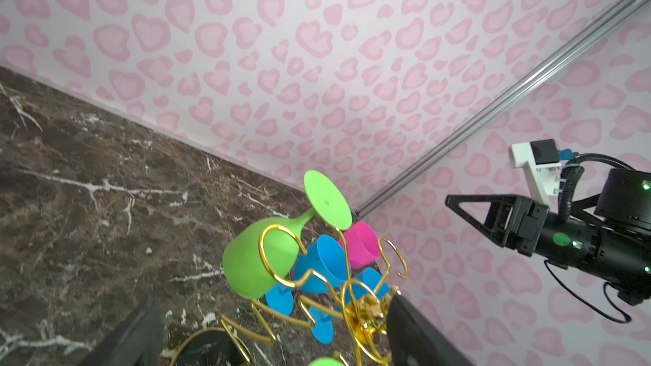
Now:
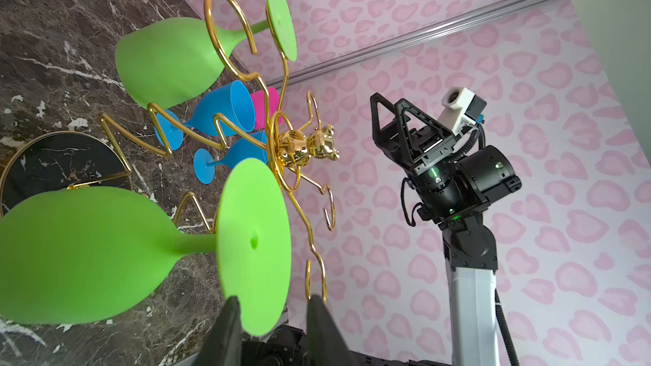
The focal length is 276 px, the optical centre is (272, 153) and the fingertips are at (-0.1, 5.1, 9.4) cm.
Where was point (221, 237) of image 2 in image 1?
out of view
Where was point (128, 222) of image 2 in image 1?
out of view
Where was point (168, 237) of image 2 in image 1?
out of view
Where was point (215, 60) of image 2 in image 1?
[290, 244]
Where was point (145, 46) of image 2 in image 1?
[239, 253]
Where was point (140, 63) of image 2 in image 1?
[239, 267]
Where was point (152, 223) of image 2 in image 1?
out of view
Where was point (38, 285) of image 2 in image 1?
out of view
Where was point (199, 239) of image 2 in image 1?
out of view
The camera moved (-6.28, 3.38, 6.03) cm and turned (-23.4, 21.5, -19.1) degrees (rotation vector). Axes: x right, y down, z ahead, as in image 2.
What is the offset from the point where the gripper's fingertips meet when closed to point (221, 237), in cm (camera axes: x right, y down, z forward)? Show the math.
Match in image 1: out of view, so can't triangulate
Depth ~ 10.9 cm
Right of the camera ~ -2.0 cm
Down from the camera ~ 3.1 cm
Offset = (right, down, depth) - fingertips = (-2.0, 3.1, 10.9) - (-0.1, 5.1, 9.4) = (-1.9, -2.0, 1.5) cm
Between the fingers? no
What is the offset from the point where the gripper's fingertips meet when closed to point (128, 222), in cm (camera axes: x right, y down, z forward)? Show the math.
Match in image 1: out of view, so can't triangulate
Depth ~ 15.6 cm
Right of the camera ~ -8.1 cm
Down from the camera ~ 3.7 cm
Offset = (right, down, depth) - fingertips = (-8.1, 3.7, 15.6) - (-0.1, 5.1, 9.4) = (-8.0, -1.4, 6.2) cm
Between the fingers? no
